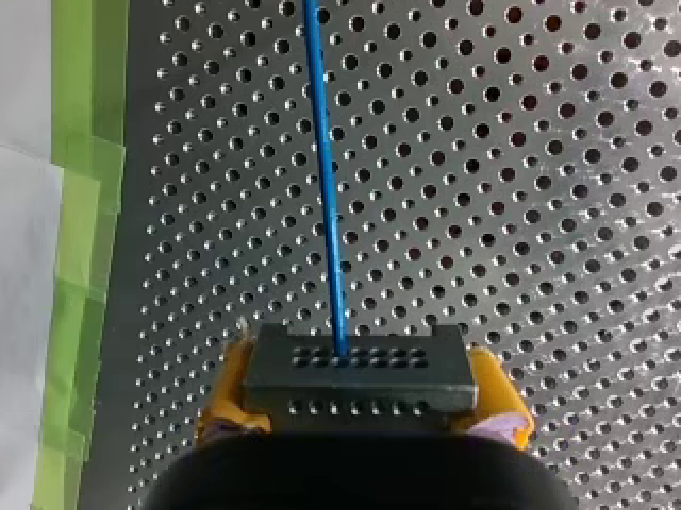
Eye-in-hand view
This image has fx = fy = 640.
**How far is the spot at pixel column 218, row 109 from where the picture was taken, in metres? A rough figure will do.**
Approximately 0.39 metres.

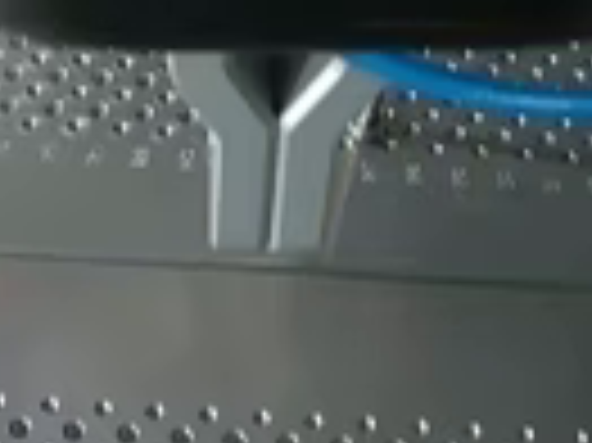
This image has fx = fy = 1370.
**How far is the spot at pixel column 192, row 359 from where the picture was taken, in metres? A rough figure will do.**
Approximately 0.53 metres.

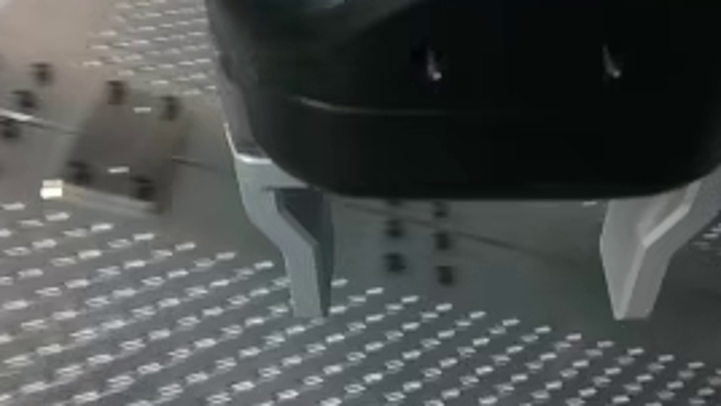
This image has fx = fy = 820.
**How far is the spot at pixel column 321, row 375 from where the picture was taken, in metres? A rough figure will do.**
Approximately 0.37 metres.

